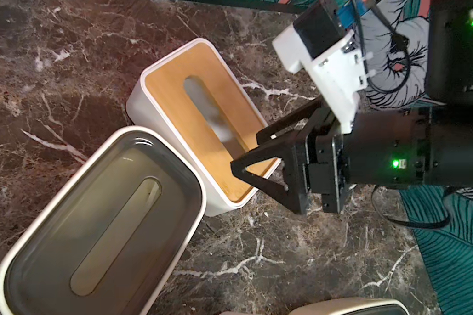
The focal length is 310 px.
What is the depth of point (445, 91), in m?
0.198
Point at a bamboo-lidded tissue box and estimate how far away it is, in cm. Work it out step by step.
Location: (190, 102)
Edges: (157, 61), (252, 195)
Span in pixels = sqrt((252 - 157)^2 + (195 - 61)^2) = 164 px
Real span ≈ 18.1 cm
Distance = focal length * real span / span in pixels = 310 * 18.1 / 164 = 34.2 cm
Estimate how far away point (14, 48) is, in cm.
33.3
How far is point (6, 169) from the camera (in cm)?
30.5
